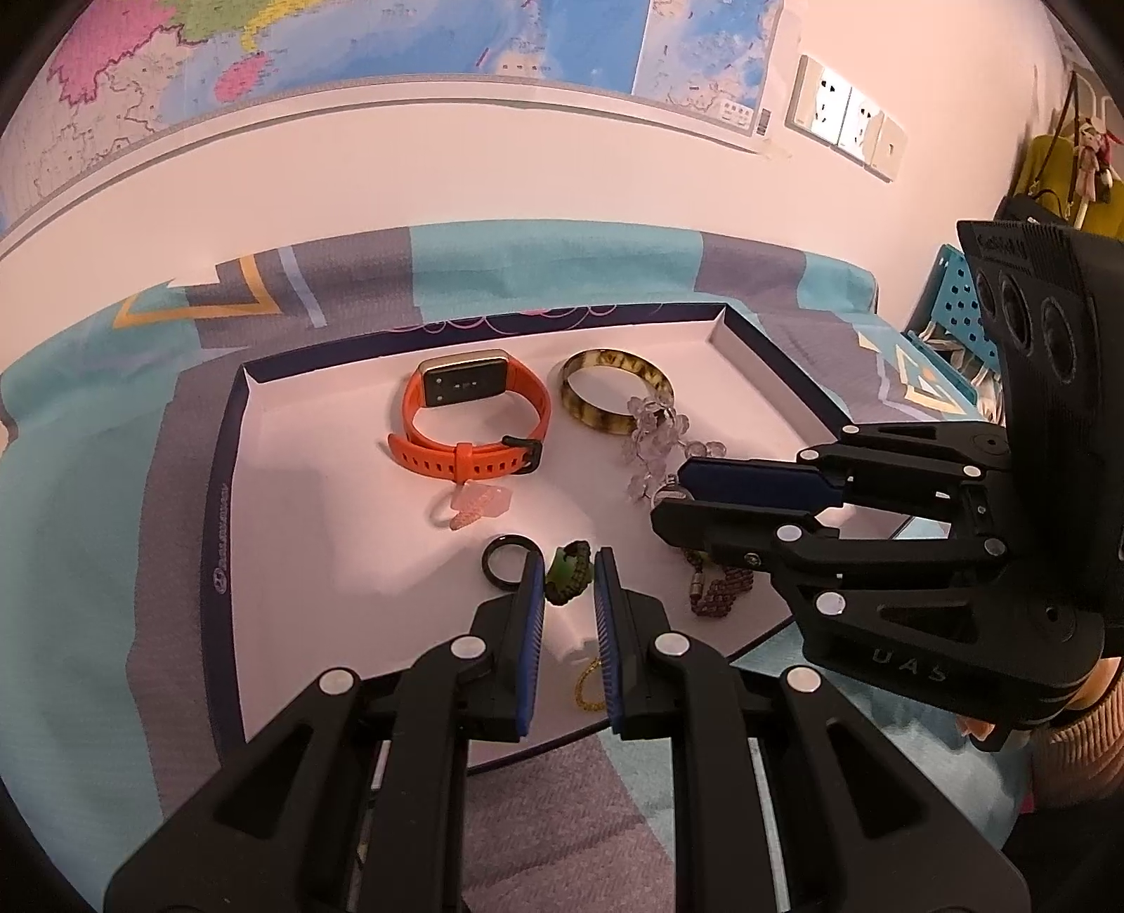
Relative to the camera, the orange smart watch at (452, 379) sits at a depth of 192 mm.
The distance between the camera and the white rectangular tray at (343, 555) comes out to 142 mm.
